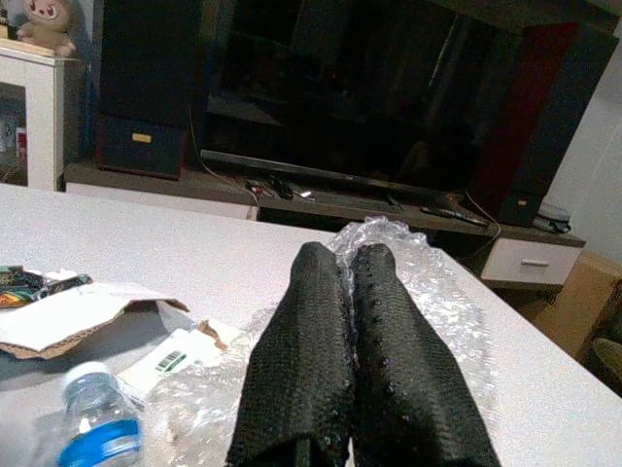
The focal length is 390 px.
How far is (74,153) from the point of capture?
114.7 centimetres

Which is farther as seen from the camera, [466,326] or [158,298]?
[158,298]

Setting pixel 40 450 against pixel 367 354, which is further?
pixel 40 450

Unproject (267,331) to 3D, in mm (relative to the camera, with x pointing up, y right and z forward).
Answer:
(-18, -7, 69)

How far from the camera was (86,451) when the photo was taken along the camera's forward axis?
20.2cm

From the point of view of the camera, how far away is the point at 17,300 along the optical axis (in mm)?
363

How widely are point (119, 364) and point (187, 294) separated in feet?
0.411

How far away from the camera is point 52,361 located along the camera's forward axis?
0.322 meters

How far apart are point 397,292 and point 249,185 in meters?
1.238

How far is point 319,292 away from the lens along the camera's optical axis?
72 millimetres

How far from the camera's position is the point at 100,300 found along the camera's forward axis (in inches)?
13.80

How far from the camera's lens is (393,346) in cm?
6.2

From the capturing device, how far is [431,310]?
0.391 feet

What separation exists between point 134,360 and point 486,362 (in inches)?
12.29

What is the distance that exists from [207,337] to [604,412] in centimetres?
43.5

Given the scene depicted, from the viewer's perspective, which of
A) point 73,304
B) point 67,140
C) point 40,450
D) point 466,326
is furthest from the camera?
point 67,140

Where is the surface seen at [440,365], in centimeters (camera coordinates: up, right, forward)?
(-2.1, 2.0, 6.1)

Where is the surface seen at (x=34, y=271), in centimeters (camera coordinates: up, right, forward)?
(-4.3, -27.5, 39.2)

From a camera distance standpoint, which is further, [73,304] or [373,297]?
[73,304]

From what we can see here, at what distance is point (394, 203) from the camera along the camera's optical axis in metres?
1.490

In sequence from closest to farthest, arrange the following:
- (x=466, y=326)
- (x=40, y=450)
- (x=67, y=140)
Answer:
(x=466, y=326)
(x=40, y=450)
(x=67, y=140)

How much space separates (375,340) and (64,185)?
1234mm

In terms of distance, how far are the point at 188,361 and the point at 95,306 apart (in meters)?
0.106
